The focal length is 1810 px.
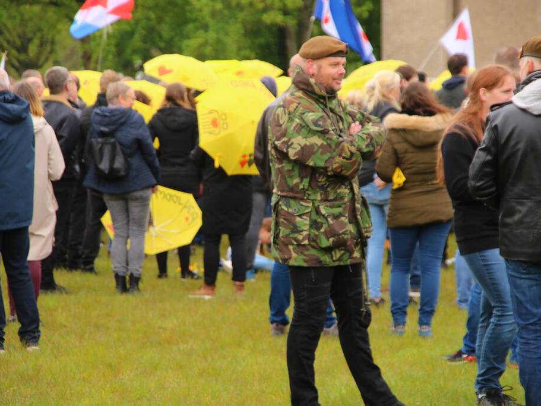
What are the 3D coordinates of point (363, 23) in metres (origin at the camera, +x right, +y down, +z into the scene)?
(3.30, -6.39, 64.49)

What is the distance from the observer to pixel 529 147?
8995mm

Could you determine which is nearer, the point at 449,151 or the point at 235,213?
the point at 449,151

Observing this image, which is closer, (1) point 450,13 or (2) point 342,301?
(2) point 342,301

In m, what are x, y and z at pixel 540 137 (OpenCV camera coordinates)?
(1.34, -0.32, 8.96)

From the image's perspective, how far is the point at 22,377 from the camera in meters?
12.7

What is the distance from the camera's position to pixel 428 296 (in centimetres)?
1563

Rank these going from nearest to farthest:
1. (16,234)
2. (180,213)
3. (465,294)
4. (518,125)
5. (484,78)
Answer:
(518,125)
(484,78)
(16,234)
(465,294)
(180,213)

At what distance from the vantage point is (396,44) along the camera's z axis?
54828mm

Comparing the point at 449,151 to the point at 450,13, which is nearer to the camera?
the point at 449,151

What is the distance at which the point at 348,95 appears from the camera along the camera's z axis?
18669 mm

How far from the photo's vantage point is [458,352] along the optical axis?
13877 millimetres

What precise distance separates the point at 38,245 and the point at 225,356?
7.64 ft

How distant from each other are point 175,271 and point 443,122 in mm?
8751

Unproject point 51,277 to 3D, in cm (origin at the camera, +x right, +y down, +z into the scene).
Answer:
(-235, 80, 1945)

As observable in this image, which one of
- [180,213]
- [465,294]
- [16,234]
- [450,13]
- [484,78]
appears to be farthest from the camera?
[450,13]

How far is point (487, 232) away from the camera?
11088 mm

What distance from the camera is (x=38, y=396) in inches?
464

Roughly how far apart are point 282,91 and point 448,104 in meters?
2.03

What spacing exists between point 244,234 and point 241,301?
0.74 m

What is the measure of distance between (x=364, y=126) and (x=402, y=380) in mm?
2880

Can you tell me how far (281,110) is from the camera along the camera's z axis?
10140 mm

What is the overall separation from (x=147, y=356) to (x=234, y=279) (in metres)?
5.46
